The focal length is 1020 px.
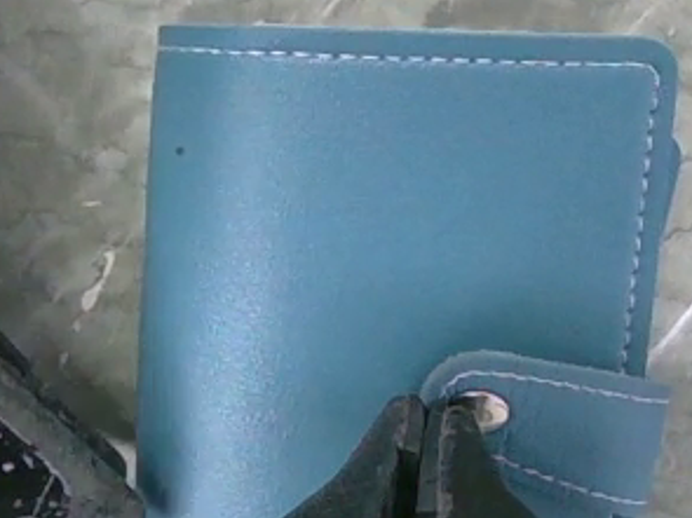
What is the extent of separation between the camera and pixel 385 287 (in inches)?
5.83

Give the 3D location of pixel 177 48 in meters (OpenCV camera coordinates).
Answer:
(-0.023, -0.029, 0.144)

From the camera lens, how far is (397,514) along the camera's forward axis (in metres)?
0.11

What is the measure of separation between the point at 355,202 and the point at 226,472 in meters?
0.05

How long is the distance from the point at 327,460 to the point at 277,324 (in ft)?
0.07

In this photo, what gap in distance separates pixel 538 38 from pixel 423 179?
2.5 cm

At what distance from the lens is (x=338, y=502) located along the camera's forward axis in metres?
0.11

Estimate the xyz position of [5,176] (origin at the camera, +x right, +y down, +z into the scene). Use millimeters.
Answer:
(-51, -12, 161)

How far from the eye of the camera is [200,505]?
0.16 m

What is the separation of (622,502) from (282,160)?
7.2 cm

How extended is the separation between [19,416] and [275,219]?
4.3cm

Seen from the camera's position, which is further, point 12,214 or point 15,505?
point 12,214

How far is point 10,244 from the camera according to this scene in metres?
0.16

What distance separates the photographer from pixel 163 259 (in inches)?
5.98

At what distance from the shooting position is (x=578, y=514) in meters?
0.15

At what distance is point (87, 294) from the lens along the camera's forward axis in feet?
0.54

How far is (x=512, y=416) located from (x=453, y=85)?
0.159 ft

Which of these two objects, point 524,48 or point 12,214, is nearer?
point 524,48

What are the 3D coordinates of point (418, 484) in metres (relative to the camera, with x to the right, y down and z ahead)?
(0.009, 0.026, 0.119)

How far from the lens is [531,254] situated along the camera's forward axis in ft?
0.48
